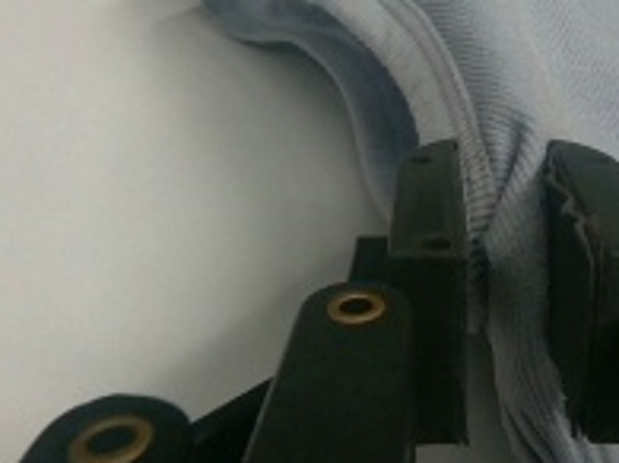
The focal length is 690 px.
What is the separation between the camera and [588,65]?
151 mm

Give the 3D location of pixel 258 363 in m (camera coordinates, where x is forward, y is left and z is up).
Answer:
(0.178, 0.012, -0.032)

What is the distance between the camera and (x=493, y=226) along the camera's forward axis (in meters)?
0.10

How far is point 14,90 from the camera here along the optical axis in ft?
0.74

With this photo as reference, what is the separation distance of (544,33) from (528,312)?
7.7 cm

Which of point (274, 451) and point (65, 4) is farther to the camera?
point (65, 4)

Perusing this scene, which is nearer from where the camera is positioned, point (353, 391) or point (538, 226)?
point (353, 391)

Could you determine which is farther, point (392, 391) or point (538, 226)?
point (538, 226)

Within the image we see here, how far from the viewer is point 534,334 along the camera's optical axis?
0.10 metres

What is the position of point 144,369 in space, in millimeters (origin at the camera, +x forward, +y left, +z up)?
(176, 38, -32)

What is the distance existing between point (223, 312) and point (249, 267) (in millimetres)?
15

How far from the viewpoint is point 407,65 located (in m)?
0.13

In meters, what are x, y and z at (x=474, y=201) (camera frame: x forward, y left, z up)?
(0.108, -0.027, 0.005)

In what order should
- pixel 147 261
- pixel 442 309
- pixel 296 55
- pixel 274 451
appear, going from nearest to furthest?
pixel 274 451 → pixel 442 309 → pixel 147 261 → pixel 296 55

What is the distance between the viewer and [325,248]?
0.650ft

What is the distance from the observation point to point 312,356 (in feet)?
0.22

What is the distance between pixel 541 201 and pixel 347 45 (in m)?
0.08

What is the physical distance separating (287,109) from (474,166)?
0.404 feet

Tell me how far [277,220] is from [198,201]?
23 mm

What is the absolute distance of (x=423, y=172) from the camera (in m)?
0.10

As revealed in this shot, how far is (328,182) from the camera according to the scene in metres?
0.21

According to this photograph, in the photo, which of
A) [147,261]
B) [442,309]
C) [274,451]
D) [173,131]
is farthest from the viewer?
[173,131]
